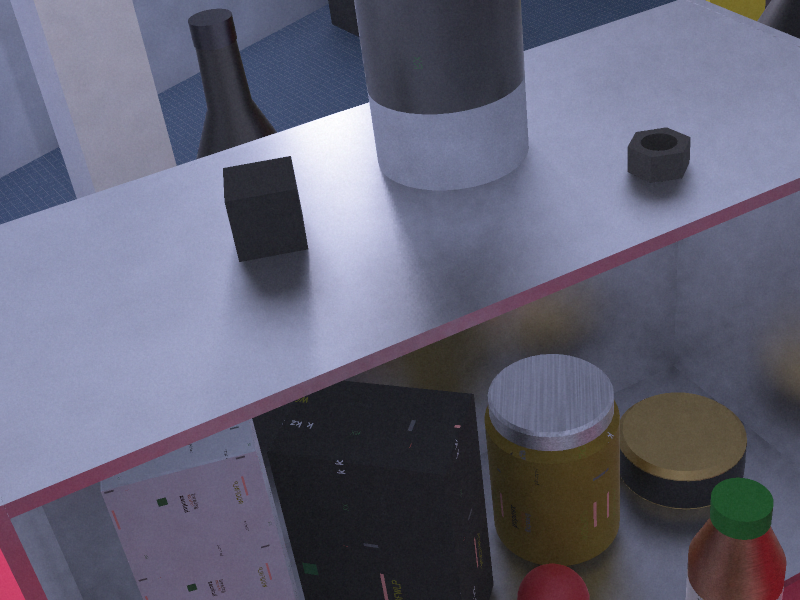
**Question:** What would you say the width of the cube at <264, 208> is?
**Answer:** Approx. 0.032 metres

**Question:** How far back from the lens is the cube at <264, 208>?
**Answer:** Approx. 0.476 metres

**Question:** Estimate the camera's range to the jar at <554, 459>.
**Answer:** Approx. 0.637 metres

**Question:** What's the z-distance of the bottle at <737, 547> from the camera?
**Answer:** Approx. 0.547 metres

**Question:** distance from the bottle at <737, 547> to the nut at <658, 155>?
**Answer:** Approx. 0.203 metres

